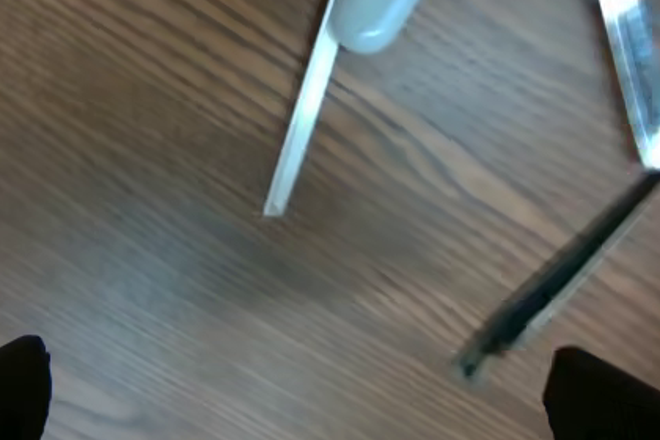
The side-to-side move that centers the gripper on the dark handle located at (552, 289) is ten centimetres to the right.
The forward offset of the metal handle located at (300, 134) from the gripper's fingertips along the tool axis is ten centimetres.
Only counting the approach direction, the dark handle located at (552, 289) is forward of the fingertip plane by nine centimetres.
